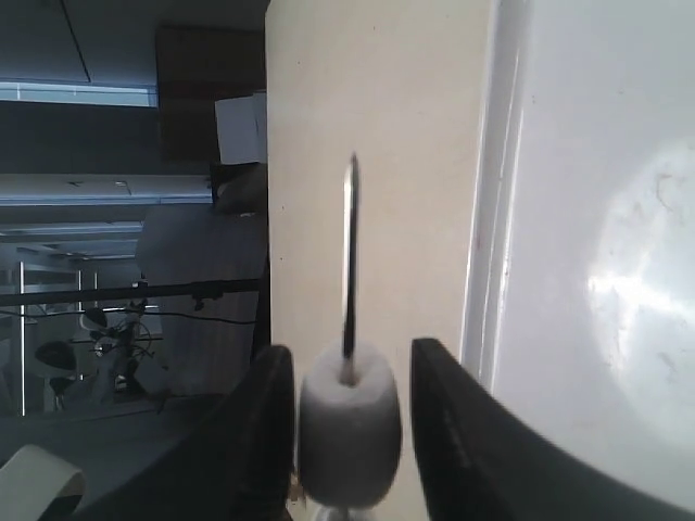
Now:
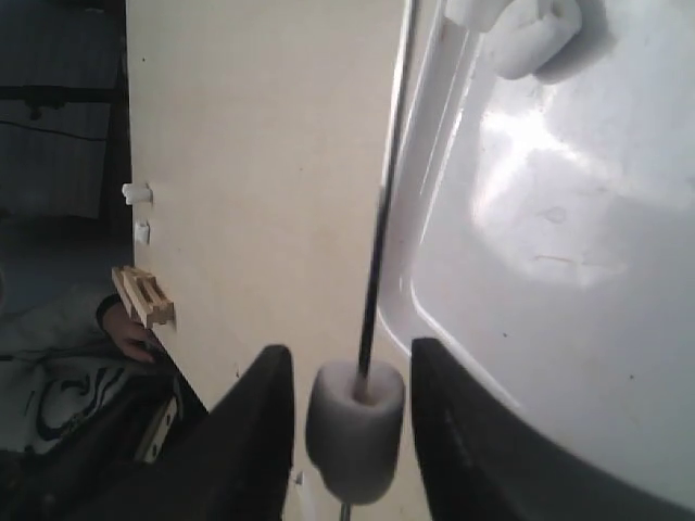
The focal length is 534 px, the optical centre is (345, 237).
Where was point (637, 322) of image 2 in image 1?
[654, 479]
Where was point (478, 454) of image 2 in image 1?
on the gripper
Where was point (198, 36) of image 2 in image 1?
[319, 240]
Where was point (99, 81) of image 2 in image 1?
[250, 272]
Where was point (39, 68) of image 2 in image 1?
[204, 267]
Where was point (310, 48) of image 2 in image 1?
[396, 250]
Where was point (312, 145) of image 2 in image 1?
[404, 327]
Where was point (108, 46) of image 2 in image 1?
[258, 242]
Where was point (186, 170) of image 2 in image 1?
[312, 350]
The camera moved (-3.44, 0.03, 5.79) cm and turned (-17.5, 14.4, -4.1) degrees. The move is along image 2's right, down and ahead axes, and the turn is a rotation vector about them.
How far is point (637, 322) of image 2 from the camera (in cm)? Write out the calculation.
Same point in image 1: (654, 479)
Lens distortion: small
Corrected for the turn = (654, 479) rotated by (17.5, -14.4, 4.1) degrees = (468, 301)
Disparity in x = 468 - 637 = -169 px
Pixels from centre = 468 - 345 = 123 px
Depth = (focal length · move right - pixels from centre · move ahead) / disparity = (534 · (-3.44) - 123 · 5.79) / (-169) = (-1836.96 - 712.17) / (-169) = -2549.13 / (-169) = 15.1 cm
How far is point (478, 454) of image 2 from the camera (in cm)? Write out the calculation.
Same point in image 1: it moves with the camera, so can't triangulate
Estimated depth ≈ 7.3 cm
